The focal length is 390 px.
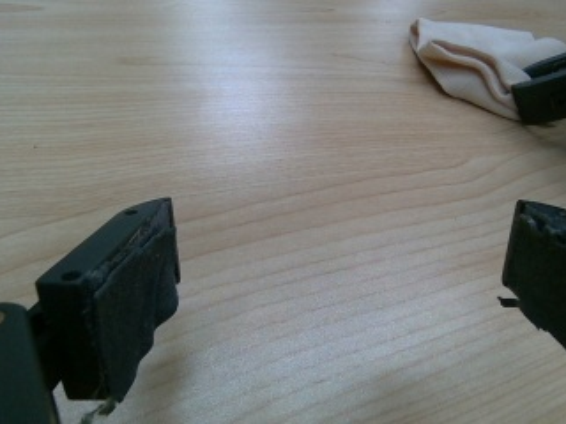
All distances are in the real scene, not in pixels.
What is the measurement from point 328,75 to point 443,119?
67 mm

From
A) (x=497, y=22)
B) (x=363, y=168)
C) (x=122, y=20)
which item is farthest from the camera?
(x=497, y=22)

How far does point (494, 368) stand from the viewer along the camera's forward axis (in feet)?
0.39

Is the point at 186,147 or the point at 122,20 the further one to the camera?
the point at 122,20

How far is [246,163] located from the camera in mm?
159

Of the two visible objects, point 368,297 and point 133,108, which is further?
point 133,108

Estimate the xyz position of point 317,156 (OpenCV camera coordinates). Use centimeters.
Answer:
(1.5, -2.4, 16.7)

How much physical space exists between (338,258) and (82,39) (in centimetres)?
17.0

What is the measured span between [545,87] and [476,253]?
11.0cm

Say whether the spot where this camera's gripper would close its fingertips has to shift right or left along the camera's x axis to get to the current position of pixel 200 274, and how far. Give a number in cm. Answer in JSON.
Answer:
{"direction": "left", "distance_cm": 4.2}

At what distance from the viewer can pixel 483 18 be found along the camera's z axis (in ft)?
0.98

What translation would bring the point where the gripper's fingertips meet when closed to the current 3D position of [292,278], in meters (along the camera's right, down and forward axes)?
(-0.012, 0.015, 0.015)

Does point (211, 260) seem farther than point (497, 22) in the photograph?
No

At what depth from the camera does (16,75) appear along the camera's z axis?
173 millimetres

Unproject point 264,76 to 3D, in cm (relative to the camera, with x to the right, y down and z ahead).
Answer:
(-0.9, -7.0, 20.0)

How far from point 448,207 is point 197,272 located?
0.11 meters

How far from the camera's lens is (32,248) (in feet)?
0.40

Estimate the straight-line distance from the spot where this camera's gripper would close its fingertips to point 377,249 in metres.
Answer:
0.03

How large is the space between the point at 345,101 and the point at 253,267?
110mm

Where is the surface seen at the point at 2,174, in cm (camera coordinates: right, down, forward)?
(-9.8, -1.3, 13.9)

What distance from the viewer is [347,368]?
112 mm

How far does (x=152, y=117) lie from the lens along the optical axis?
0.551 feet

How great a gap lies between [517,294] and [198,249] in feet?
0.31

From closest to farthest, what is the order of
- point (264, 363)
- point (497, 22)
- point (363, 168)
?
1. point (264, 363)
2. point (363, 168)
3. point (497, 22)

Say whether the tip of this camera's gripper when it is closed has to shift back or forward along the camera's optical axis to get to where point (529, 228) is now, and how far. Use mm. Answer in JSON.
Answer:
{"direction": "back", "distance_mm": 34}

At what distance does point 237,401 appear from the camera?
0.336 ft

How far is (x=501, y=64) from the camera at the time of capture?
0.667 ft
